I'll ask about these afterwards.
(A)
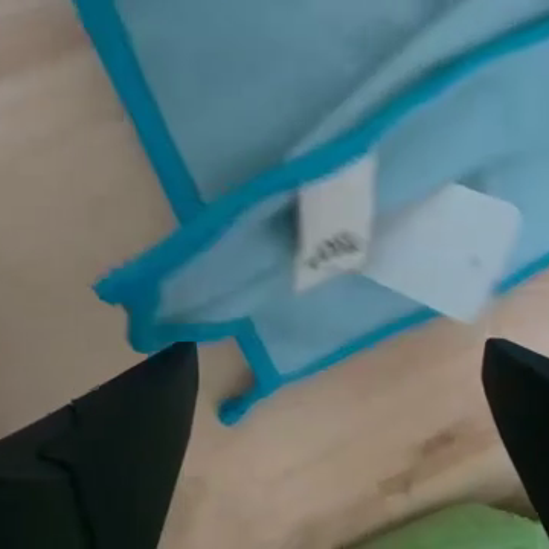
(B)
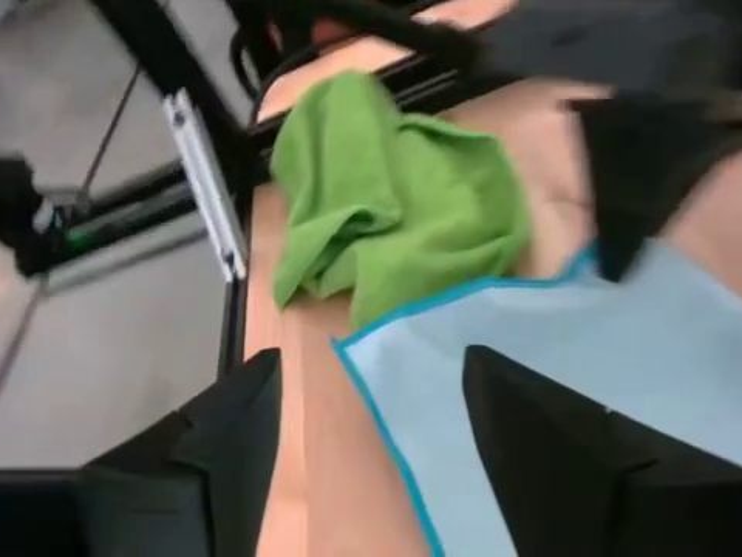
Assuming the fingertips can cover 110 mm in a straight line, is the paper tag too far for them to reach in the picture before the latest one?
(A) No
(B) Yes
(A)
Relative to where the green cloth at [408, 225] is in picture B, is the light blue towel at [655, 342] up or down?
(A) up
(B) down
(B)
